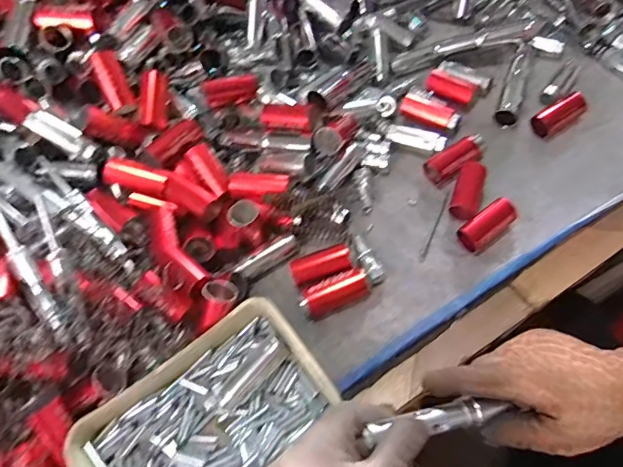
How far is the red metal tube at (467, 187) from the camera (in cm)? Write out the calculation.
Edges: (476, 161), (460, 220)
Real span ≈ 6.8 cm
Span in pixels = √((476 - 460)² + (220 - 161)²) = 61 px
Focal length ≈ 470 px
Depth = focal length · real span / span in pixels = 470 · 6.8 / 61 = 52.4 cm
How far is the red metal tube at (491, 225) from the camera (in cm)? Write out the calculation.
Edges: (463, 246), (513, 204)
Real span ≈ 6.8 cm
Span in pixels = √((513 - 463)² + (246 - 204)²) = 65 px
Depth = focal length · real span / span in pixels = 470 · 6.8 / 65 = 49.2 cm
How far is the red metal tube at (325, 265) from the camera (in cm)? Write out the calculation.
Edges: (291, 274), (350, 252)
Real span ≈ 6.4 cm
Span in pixels = √((350 - 291)² + (274 - 252)²) = 63 px
Depth = focal length · real span / span in pixels = 470 · 6.4 / 63 = 47.7 cm
